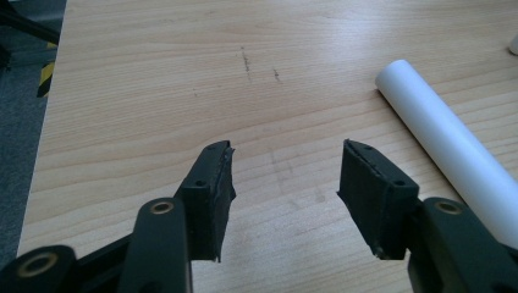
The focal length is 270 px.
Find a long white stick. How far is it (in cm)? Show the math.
Position in the image: (484, 184)
Edges: (440, 166), (475, 138)
Apparent size = sqrt((475 - 440)^2 + (166 - 138)^2) = 45 px
Real size: about 2.5 cm
Distance = focal length * real size / apparent size = 270 * 2.5 / 45 = 15.0 cm
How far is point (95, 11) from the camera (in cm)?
24.4
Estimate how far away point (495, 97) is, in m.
0.20
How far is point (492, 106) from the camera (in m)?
0.19
